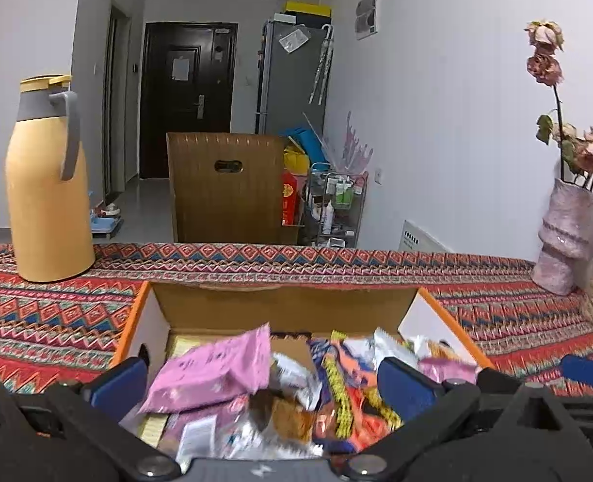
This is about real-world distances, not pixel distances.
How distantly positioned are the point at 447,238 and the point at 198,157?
0.958 meters

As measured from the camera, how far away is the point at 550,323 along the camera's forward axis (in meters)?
0.525

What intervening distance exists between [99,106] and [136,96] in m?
1.450

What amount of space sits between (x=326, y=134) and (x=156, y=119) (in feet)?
8.437

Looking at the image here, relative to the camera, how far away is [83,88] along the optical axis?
232.7 cm

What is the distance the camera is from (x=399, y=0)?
5.235 ft

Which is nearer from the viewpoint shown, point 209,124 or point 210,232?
point 210,232

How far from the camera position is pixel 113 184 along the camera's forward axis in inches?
139.42

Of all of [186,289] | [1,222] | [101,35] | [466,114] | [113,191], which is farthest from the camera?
[113,191]

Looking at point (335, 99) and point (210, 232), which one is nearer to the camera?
point (210, 232)

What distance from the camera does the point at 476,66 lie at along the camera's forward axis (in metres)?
1.100

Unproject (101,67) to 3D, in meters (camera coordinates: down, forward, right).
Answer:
(-1.627, 2.671, -1.709)

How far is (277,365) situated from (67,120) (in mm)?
402

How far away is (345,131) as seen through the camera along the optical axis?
2499mm

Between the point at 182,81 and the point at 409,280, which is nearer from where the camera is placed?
the point at 409,280

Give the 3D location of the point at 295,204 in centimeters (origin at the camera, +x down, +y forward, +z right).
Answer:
(-20.5, 202.3, -0.4)

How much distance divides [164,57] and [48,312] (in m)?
4.633

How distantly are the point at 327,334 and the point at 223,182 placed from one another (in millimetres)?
816

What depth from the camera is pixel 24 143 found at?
39.4 cm

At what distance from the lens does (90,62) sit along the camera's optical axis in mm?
2399

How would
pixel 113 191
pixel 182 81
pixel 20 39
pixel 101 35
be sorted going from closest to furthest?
pixel 20 39 → pixel 101 35 → pixel 113 191 → pixel 182 81

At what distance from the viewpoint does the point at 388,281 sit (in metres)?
0.608

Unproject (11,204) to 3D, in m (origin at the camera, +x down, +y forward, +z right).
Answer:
(-0.065, 0.416, -0.420)
